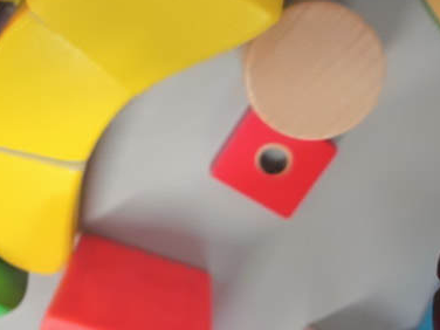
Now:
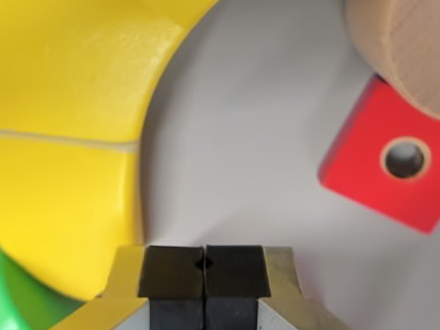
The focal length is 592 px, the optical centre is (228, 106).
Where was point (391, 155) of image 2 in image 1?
[265, 155]
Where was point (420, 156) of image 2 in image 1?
[285, 157]
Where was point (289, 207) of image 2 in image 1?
[187, 192]
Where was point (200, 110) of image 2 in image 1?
[123, 113]
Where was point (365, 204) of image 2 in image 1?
[242, 192]
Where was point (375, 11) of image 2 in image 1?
[244, 53]
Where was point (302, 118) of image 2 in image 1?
[200, 125]
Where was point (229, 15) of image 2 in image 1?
hidden
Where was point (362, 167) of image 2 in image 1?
[241, 164]
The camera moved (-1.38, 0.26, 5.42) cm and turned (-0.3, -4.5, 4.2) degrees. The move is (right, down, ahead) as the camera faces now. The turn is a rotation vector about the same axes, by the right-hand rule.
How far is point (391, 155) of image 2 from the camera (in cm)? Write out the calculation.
Same point in image 1: (265, 155)
Lens distortion: small
Corrected for the turn = (265, 155) rotated by (0.3, 4.5, -4.2) degrees = (315, 148)
Parallax in x = 315 - 391 = -76 px
Pixels from centre = 315 - 228 = 87 px
Depth = (focal length * move right - pixels from centre * move ahead) / parallax = (592 * (-1.38) - 87 * 5.42) / (-76) = (-816.96 - 471.54) / (-76) = -1288.5 / (-76) = 17.0 cm
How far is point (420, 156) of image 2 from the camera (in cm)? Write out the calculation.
Same point in image 1: (285, 157)
Lens distortion: small
Corrected for the turn = (285, 157) rotated by (0.3, 4.5, -4.2) degrees = (336, 148)
Parallax in x = 336 - 420 = -84 px
Pixels from centre = 336 - 228 = 108 px
Depth = (focal length * move right - pixels from centre * move ahead) / parallax = (592 * (-1.38) - 108 * 5.42) / (-84) = (-816.96 - 585.36) / (-84) = -1402.32 / (-84) = 16.7 cm
